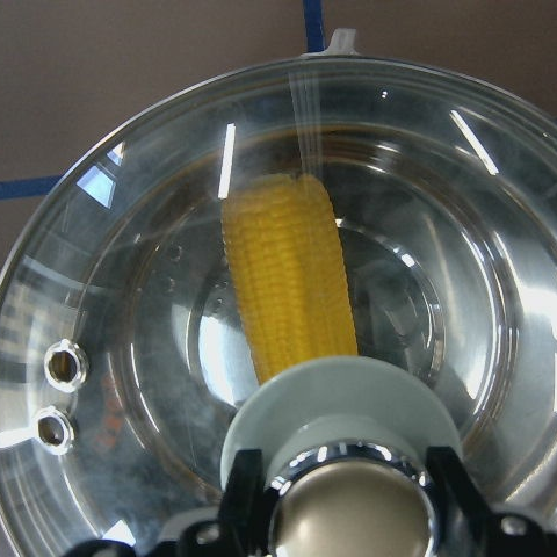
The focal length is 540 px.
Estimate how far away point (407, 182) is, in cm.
24.3
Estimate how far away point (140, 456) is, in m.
0.23
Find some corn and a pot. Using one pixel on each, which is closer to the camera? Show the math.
Corn: pixel (281, 238), depth ≈ 21.7 cm
Pot: pixel (507, 272), depth ≈ 24.1 cm
Depths: 21.7 < 24.1
Closer to the camera: corn
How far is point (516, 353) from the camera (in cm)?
25.8
